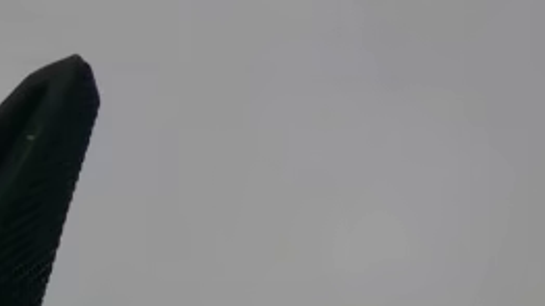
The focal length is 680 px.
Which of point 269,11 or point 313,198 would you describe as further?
point 269,11

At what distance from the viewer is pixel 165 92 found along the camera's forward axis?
326 millimetres

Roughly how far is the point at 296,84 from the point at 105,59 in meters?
0.096

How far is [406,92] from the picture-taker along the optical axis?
1.108ft

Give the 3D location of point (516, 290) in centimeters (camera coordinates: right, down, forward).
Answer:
(9.7, 5.4, 26.6)

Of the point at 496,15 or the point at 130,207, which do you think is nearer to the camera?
the point at 130,207

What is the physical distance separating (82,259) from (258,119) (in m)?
0.103

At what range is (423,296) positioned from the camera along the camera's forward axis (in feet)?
0.860

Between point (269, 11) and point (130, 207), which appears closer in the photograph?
point (130, 207)

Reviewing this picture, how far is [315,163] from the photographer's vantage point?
30.3 cm

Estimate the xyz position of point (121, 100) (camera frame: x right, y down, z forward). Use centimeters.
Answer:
(-7.0, -2.5, 32.1)

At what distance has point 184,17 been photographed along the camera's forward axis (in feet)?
1.199

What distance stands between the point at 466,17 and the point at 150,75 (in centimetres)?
18.4

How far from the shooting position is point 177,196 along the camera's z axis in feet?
0.937

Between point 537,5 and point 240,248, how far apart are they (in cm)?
24.9

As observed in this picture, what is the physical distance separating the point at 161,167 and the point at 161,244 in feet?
0.129

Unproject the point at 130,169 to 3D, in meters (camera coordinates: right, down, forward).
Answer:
(-0.060, 0.007, 0.293)

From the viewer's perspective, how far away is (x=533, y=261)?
276 mm

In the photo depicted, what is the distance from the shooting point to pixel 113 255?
265 millimetres

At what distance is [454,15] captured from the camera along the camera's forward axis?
384 millimetres

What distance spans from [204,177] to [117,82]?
2.86 inches
